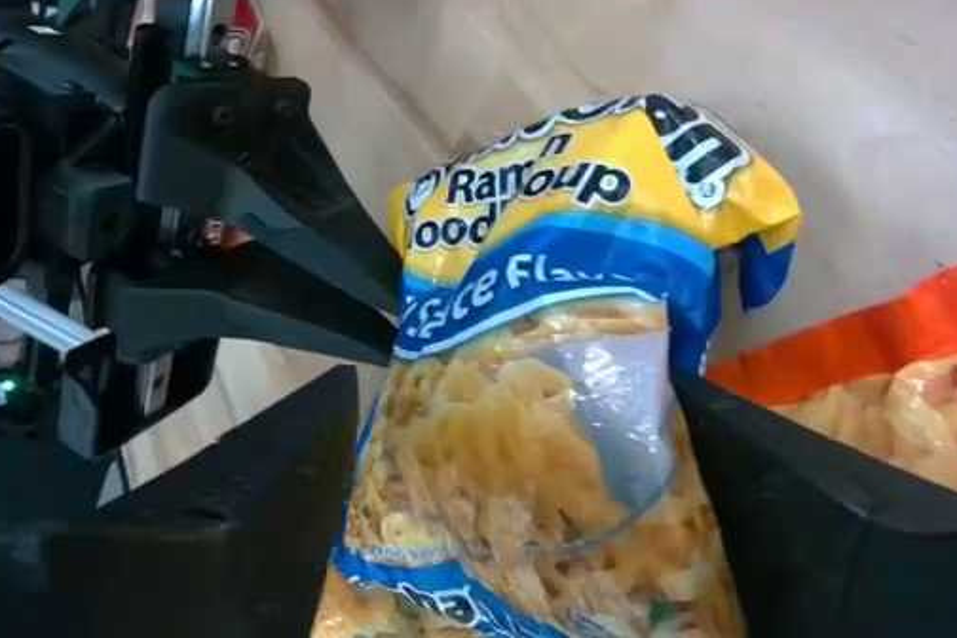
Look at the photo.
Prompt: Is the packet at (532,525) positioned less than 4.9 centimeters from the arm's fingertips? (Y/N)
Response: Y

